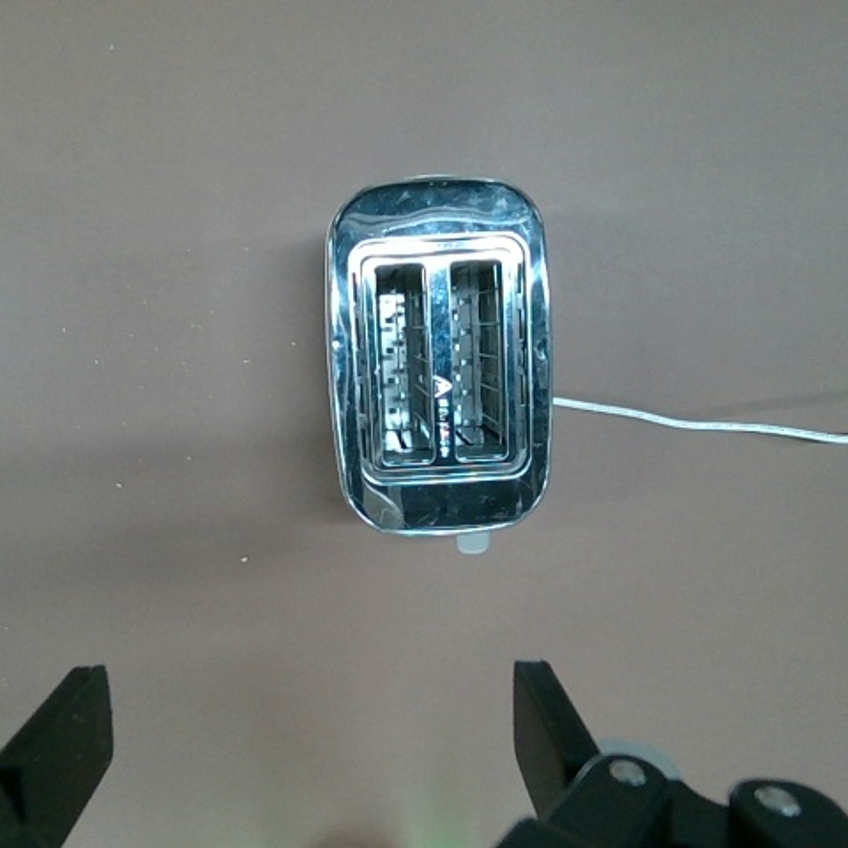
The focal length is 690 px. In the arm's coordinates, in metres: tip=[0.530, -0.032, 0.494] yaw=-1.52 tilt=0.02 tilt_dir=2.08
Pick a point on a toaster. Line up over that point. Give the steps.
Toaster: pixel (437, 290)
Spot straight below the gripper: (348, 453)
Gap right in the image ~ 0.062 m
Gap up in the image ~ 0.112 m
Image right, in the arm's axes = (cos(yaw), sin(yaw)) = (cos(-1.52), sin(-1.52)) = (0.051, -0.999)
Image up, in the arm's axes = (-sin(yaw), cos(yaw)) = (0.999, 0.051)
Move = gap right * image right + gap up * image up = 0.062 * (0.051, -0.999) + 0.112 * (0.999, 0.051) = (0.115, -0.056) m
Target = tip + move = (0.530, -0.032) + (0.115, -0.056) = (0.645, -0.088) m
Length of the move = sqrt(0.115**2 + (-0.056)**2) = 0.128 m
Lined up to begin with (within 0.02 m)? 0.128 >= 0.02, so no
